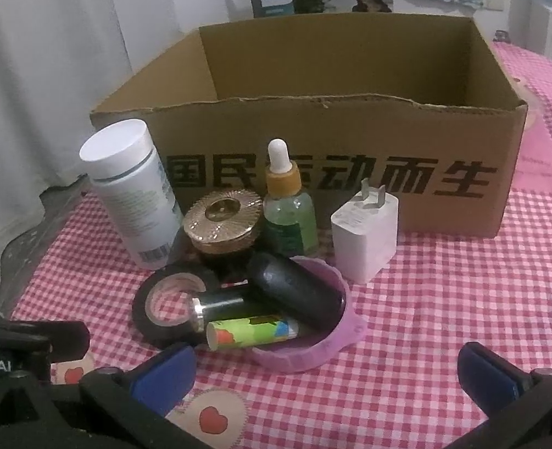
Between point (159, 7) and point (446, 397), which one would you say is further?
point (159, 7)

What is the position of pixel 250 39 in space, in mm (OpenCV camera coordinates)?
(-33, -206, 427)

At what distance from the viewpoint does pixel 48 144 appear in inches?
47.68

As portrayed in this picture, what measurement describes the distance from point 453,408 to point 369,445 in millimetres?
50

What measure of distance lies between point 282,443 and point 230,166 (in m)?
0.182

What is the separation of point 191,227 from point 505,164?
207mm

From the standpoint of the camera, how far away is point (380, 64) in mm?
409

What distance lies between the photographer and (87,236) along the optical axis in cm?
35.7

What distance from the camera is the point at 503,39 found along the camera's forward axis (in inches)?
57.13

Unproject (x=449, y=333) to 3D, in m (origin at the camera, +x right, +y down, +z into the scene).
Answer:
(0.102, 0.065, 0.224)

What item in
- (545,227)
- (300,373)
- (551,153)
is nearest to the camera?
(300,373)

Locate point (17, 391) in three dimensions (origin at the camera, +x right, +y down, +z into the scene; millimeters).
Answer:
(-54, 32, 67)

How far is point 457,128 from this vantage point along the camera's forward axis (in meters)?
0.219

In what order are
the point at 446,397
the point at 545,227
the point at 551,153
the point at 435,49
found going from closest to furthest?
1. the point at 446,397
2. the point at 545,227
3. the point at 551,153
4. the point at 435,49

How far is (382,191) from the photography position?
24.4 centimetres

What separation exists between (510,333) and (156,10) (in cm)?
152.9

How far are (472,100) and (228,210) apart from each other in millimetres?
263

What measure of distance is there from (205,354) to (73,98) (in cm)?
129.8

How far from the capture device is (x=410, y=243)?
0.283 meters

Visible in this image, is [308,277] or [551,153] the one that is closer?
[308,277]

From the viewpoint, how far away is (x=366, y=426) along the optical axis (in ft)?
0.633

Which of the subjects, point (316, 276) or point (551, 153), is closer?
point (316, 276)

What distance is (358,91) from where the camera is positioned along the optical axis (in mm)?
437
